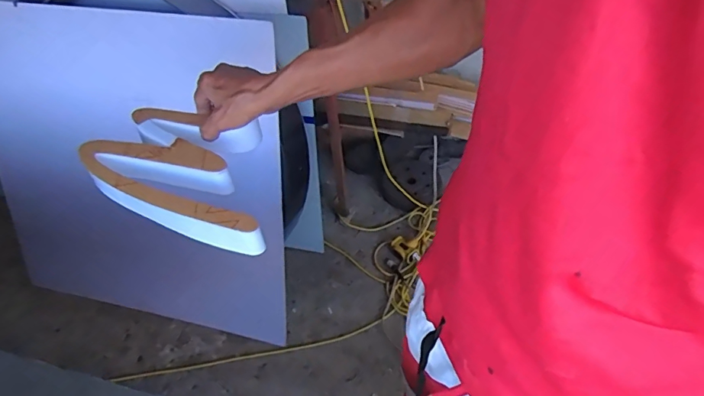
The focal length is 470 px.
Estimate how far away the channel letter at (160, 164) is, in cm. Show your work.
Endpoints: (78, 148), (264, 251)
Real size ≈ 25.6 cm
Size in pixels = √((264 - 78)² + (251 - 148)²) = 213 px
Distance from the camera = focal length · real size / size in pixels = 470 · 25.6 / 213 = 56.5 cm
